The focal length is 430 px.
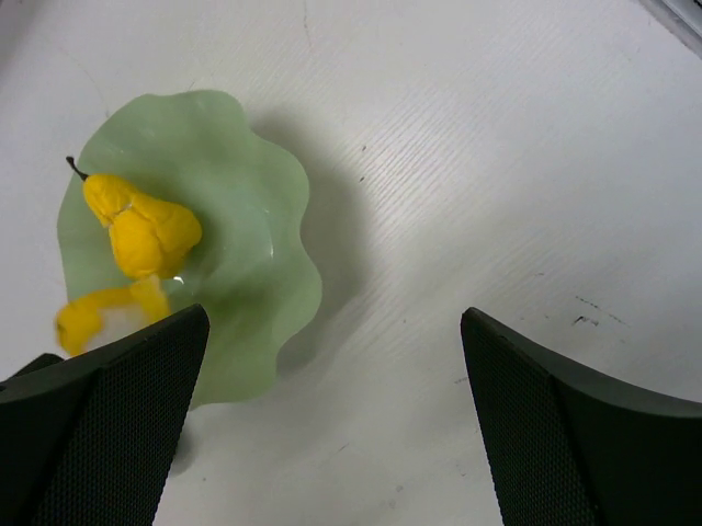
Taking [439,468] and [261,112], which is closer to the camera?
[439,468]

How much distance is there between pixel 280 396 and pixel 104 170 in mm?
224

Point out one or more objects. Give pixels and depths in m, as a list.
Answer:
- bowl (247,312): 0.349 m

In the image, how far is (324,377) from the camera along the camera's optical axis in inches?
13.29

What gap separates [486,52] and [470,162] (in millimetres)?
72

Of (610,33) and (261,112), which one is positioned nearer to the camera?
(610,33)

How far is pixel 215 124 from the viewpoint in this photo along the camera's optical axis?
29.7cm

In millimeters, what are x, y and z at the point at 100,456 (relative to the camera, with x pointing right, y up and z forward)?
(-53, -40, 89)

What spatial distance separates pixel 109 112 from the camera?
0.391 metres

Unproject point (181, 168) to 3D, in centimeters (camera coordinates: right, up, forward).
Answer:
(-13.8, 8.1, 34.8)

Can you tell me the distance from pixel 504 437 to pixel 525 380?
2.3cm

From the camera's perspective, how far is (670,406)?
70 mm

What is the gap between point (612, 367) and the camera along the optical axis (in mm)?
270

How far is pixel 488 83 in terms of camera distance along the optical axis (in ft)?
0.926

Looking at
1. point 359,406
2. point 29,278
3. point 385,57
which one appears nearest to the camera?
point 385,57

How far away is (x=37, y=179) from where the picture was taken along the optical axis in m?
0.428

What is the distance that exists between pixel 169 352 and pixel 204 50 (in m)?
0.314

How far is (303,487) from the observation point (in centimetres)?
35.1
